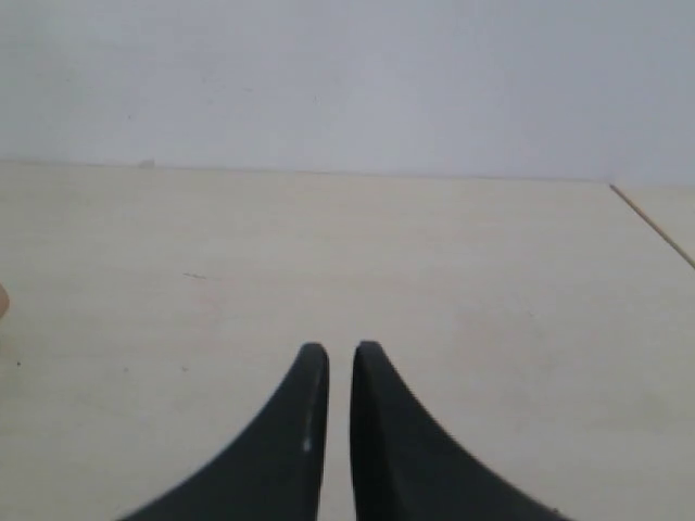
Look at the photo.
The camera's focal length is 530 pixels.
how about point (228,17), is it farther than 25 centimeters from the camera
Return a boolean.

True

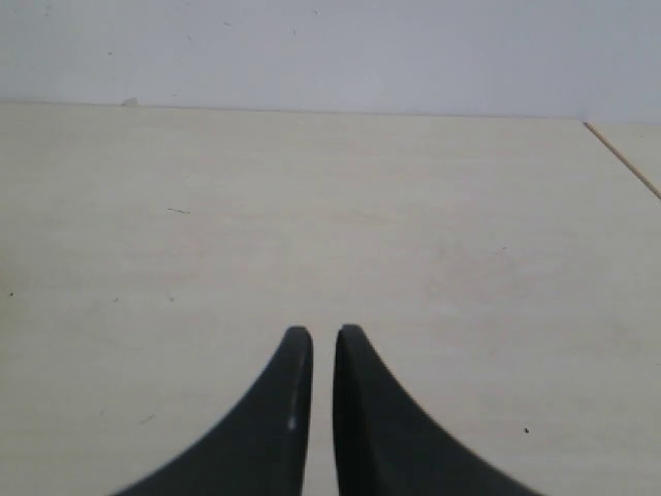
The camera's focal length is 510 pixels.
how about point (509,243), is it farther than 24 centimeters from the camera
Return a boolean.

True

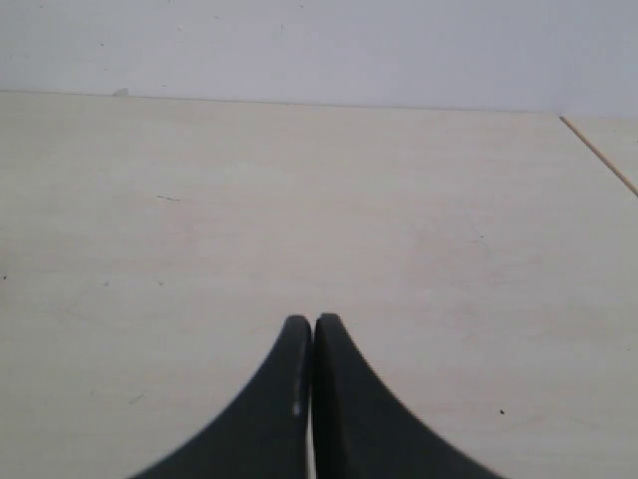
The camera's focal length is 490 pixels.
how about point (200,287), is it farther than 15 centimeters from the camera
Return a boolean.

True

